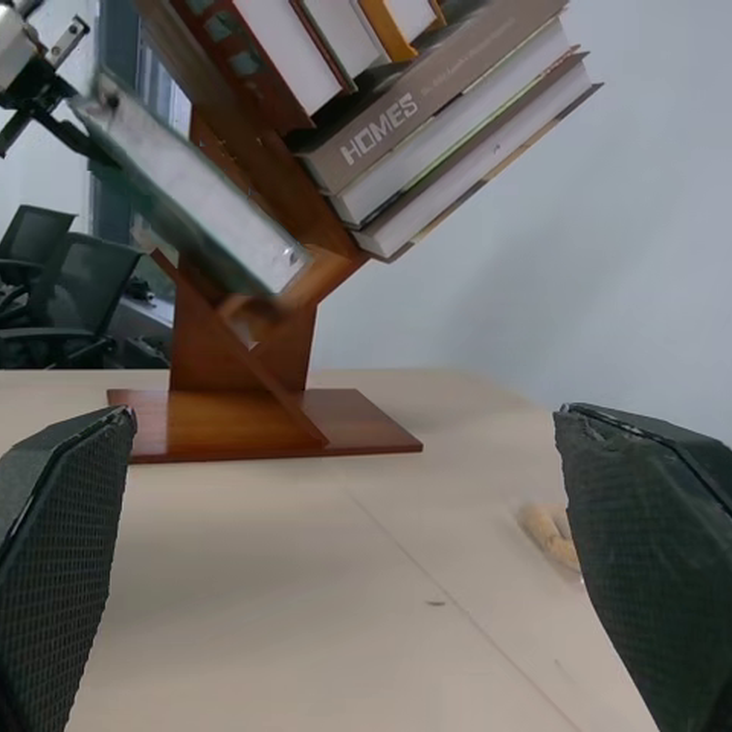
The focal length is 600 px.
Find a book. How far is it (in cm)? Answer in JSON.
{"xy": [192, 199], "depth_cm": 34.5}
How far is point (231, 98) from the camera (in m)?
0.466
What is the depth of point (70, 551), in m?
0.075
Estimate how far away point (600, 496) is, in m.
0.085
